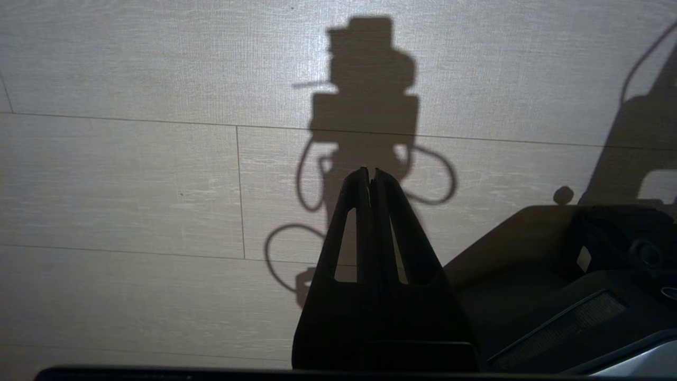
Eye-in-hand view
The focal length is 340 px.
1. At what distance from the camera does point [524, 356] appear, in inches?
11.7
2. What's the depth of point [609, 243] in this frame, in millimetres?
367
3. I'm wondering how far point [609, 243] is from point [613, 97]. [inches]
7.1
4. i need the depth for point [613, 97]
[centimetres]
40.7
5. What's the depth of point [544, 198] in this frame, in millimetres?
458
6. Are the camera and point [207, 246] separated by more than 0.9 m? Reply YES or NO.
NO
